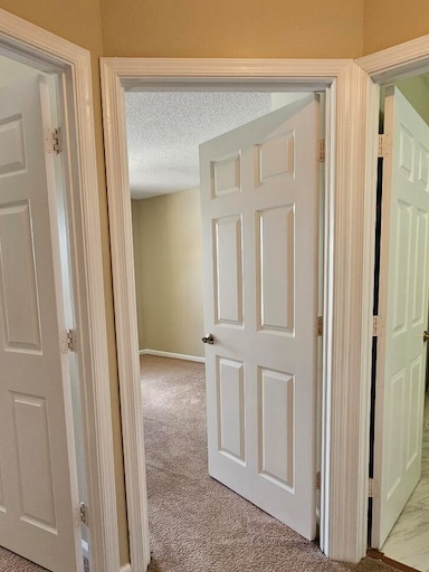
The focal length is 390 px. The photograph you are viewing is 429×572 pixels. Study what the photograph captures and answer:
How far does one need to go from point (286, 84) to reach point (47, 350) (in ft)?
4.55

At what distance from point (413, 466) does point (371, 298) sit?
125 centimetres

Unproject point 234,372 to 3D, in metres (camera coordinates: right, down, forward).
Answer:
(0.11, 0.50, 2.14)

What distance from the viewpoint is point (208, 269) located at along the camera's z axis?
2335 millimetres

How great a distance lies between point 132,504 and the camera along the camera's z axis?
1.55 meters

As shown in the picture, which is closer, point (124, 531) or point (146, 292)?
point (124, 531)

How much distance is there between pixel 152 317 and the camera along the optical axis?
6211mm

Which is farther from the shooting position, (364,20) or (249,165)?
(249,165)

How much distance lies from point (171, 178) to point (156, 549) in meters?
4.06

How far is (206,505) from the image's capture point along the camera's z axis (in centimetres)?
210

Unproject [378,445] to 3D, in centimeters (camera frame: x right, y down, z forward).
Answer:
(75, 73, 169)

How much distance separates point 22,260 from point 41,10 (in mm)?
834

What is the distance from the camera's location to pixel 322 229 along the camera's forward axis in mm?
1697

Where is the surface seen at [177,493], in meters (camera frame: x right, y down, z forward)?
(-0.23, 1.27, 2.25)

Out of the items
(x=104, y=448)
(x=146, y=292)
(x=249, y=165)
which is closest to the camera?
(x=104, y=448)

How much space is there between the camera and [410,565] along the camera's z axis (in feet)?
5.28

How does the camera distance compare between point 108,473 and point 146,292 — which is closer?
point 108,473

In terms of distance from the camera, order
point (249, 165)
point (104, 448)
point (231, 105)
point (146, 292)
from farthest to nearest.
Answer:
point (146, 292) → point (231, 105) → point (249, 165) → point (104, 448)

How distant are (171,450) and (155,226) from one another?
3890 mm

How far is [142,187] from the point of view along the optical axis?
5323 millimetres

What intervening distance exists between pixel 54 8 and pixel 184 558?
7.36ft

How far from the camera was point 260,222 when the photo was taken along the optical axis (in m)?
1.95

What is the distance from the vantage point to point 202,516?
2003 millimetres
